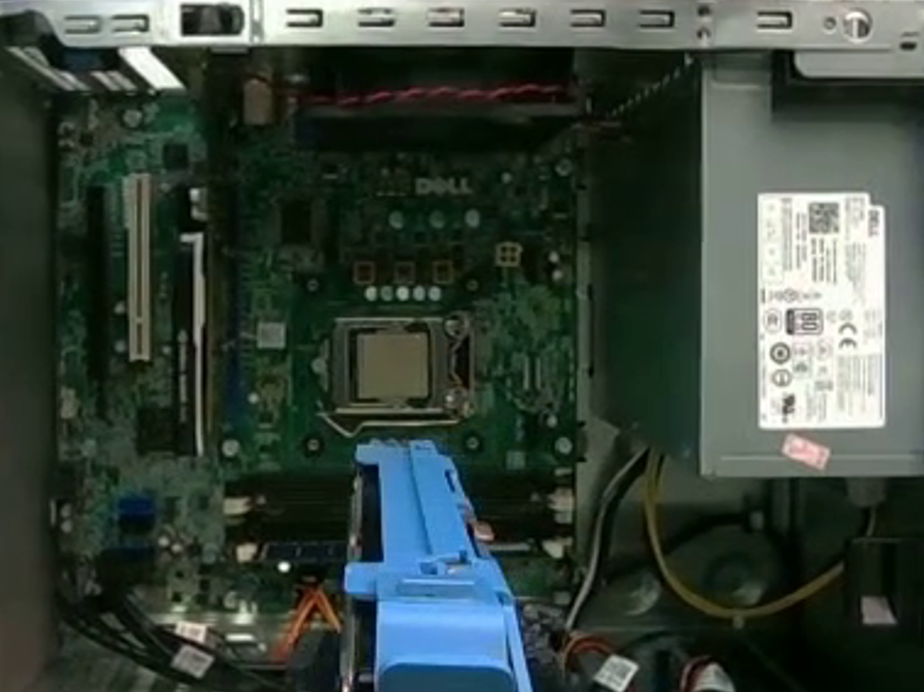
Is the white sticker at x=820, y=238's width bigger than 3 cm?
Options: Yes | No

Yes

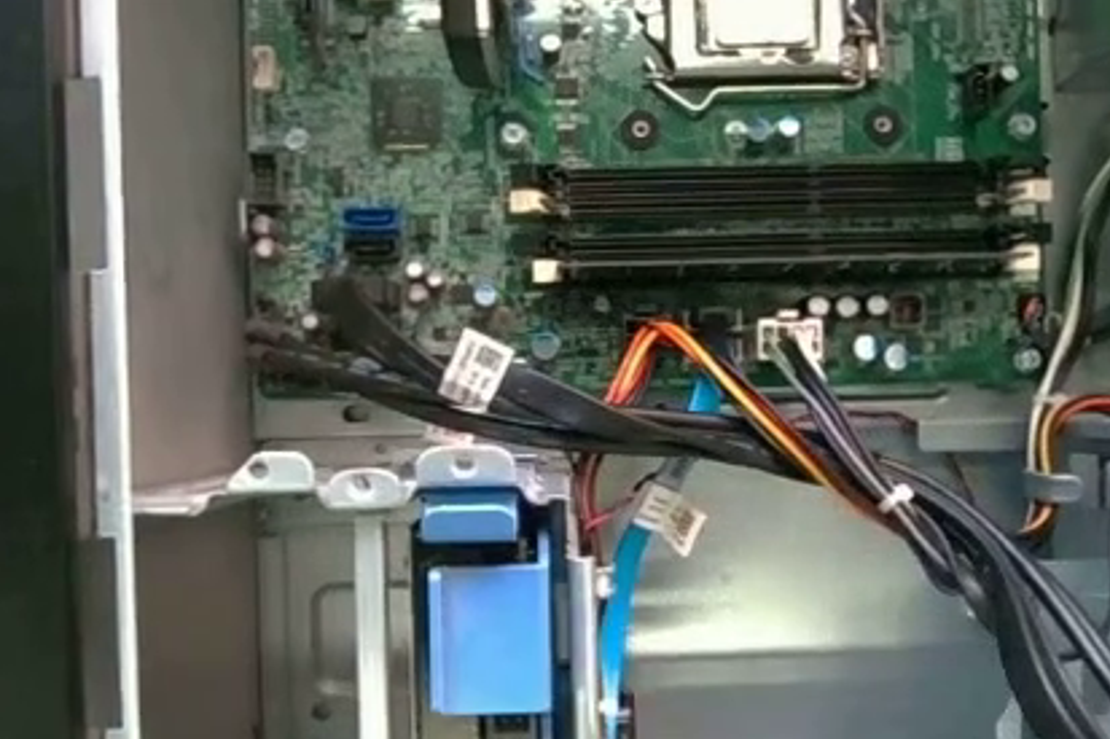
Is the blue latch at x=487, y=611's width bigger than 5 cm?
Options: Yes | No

No

